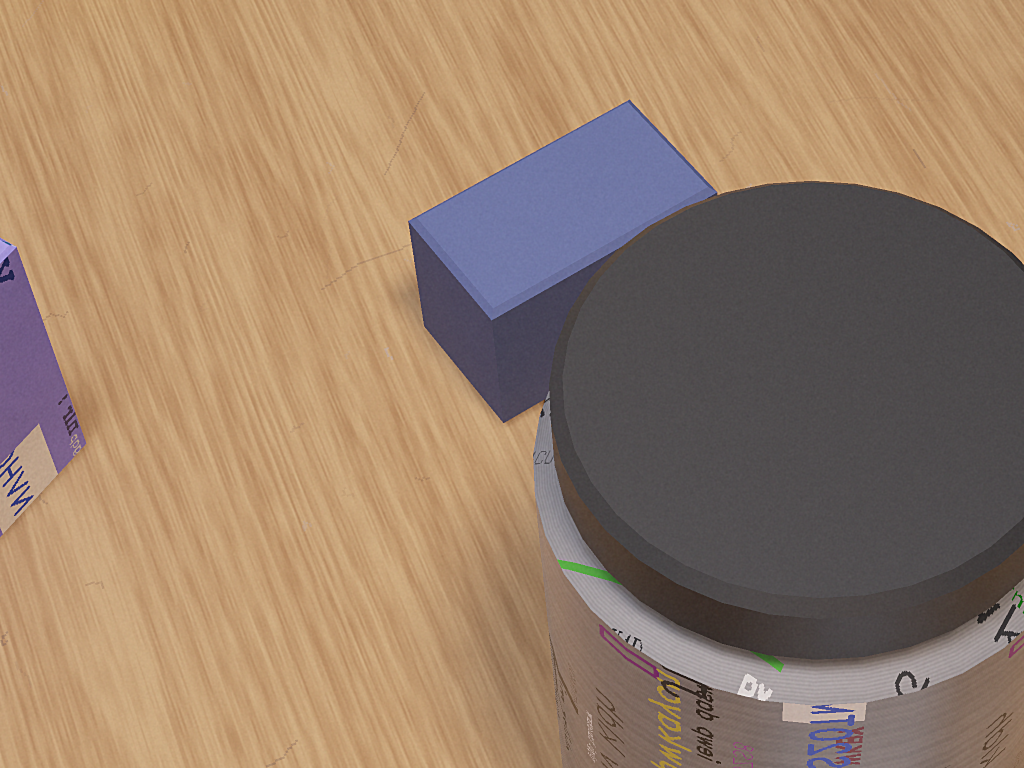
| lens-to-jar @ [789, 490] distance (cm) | 35 |
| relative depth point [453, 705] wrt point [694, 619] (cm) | 11 |
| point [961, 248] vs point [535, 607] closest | point [961, 248] |
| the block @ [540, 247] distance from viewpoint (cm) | 47 |
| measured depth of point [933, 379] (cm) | 36 |
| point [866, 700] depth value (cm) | 35 |
